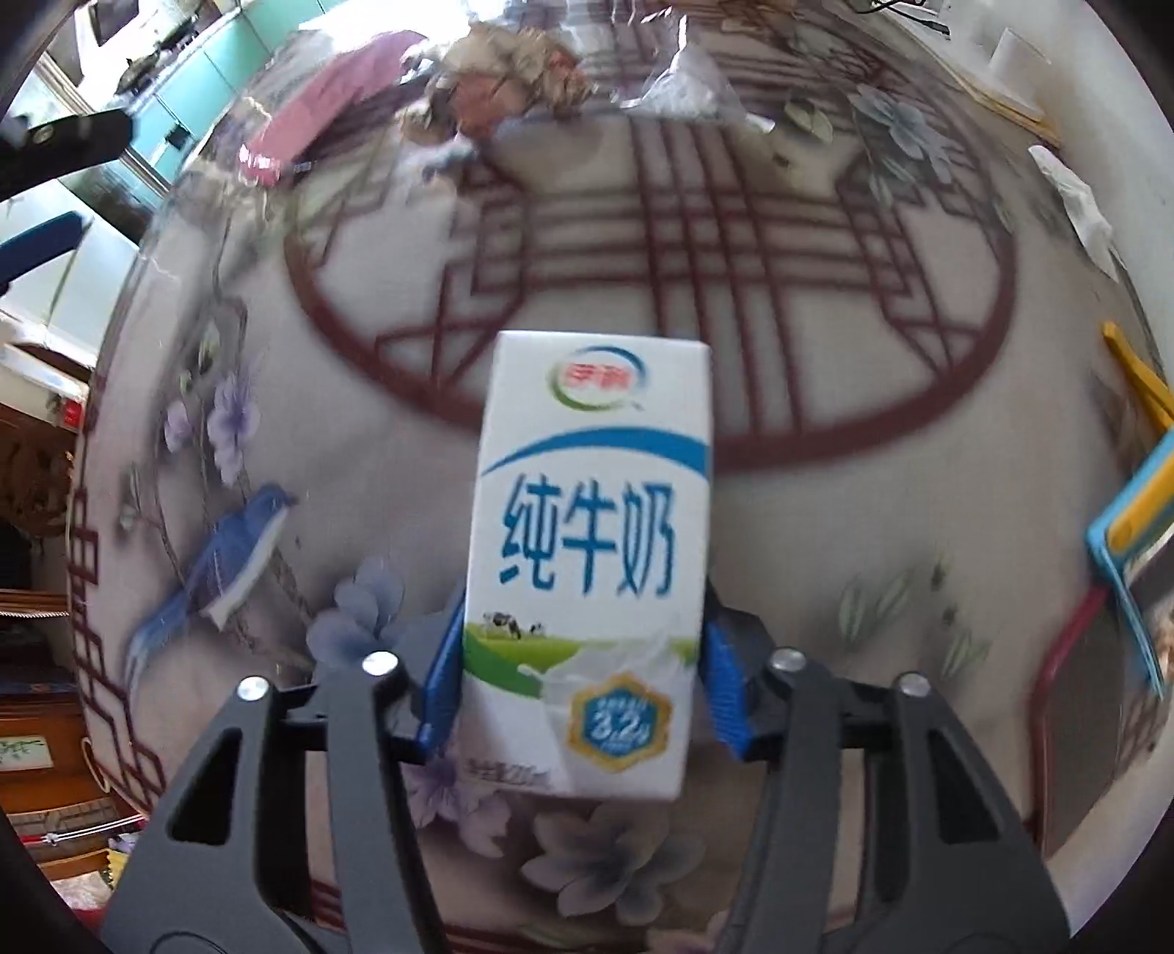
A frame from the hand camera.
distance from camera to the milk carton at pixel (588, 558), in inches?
approx. 3.7 in

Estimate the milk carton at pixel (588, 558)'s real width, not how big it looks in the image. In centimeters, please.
approx. 5.1 cm

